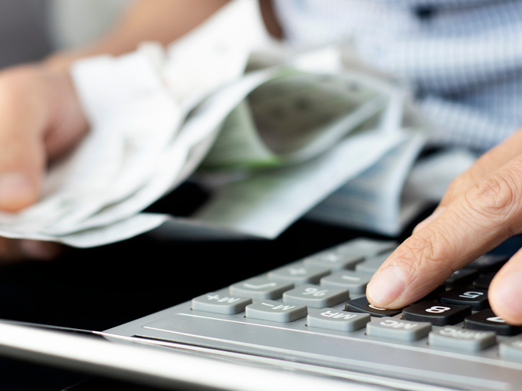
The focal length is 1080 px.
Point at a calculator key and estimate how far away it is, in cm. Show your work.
Location: (315, 296)
Edges: (282, 296), (346, 296)
Size in pixels = 346 - 282 = 64 px
Actual size ≈ 1.8 cm
Depth = focal length × actual size / size in pixels = 1080 × 1.8 / 64 = 30.4 cm
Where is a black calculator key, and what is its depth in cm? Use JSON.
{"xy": [495, 323], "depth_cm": 26.4}
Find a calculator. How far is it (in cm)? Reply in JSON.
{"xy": [365, 354], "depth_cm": 25.7}
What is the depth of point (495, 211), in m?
0.289
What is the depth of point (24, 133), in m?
0.408
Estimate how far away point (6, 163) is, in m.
0.393
